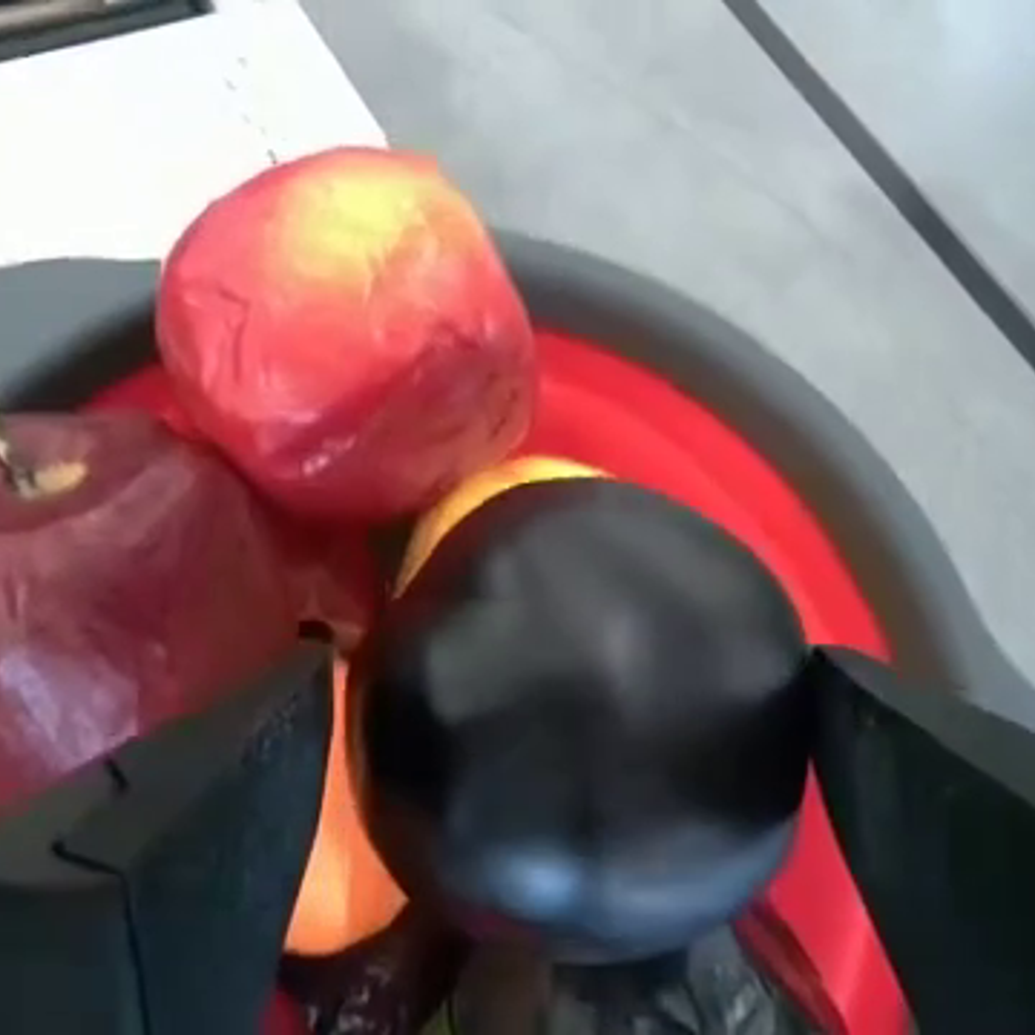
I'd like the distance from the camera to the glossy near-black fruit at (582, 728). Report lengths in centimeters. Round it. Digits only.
10
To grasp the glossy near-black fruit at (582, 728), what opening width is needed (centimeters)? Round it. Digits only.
5
